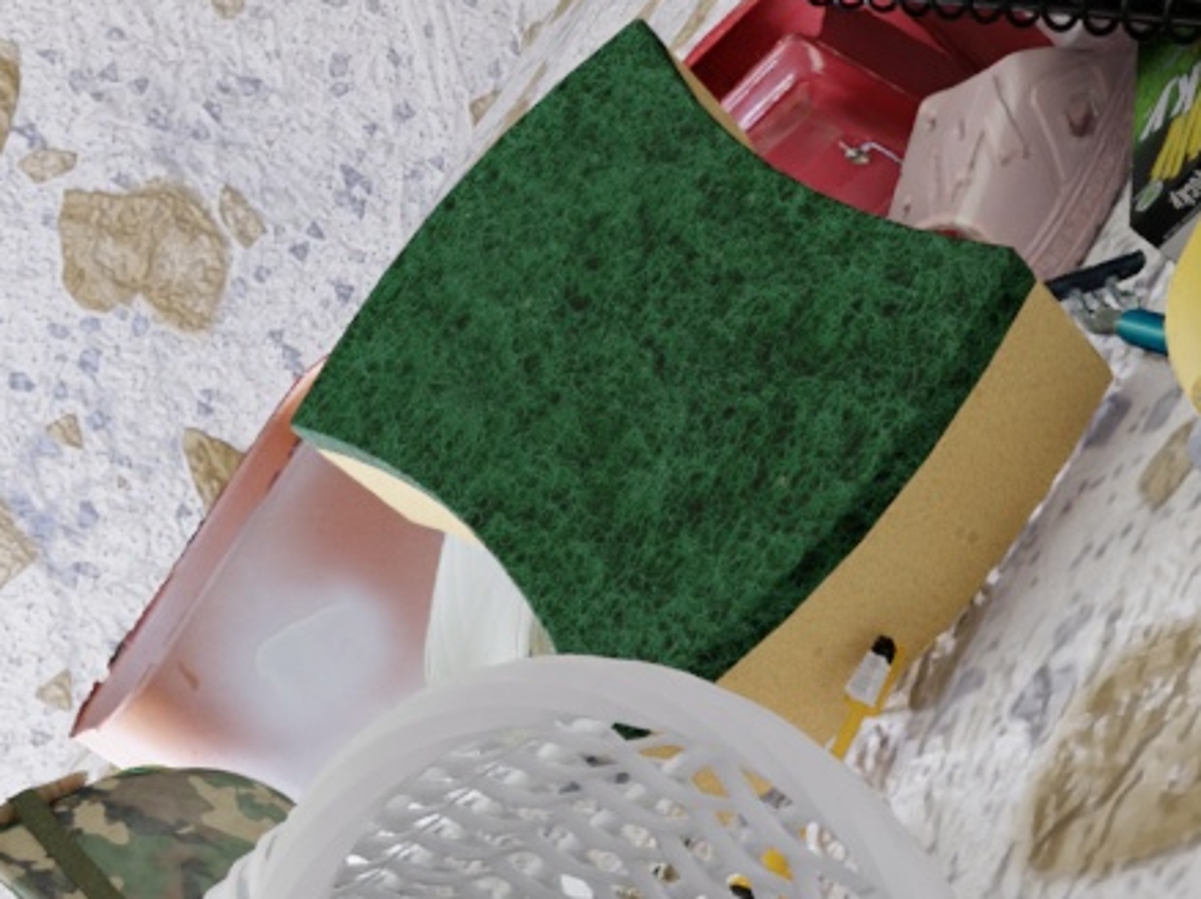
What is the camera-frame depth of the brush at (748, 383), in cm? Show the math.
Edges: (426, 217), (982, 586)
Real size across the line of sight ≈ 22.8 cm
Size in pixels = sqrt((982 - 426)^2 + (586 - 217)^2) = 667 px
Focal length ≈ 2520 px
Depth = focal length * real size / size in pixels = 2520 * 22.8 / 667 = 86.1 cm
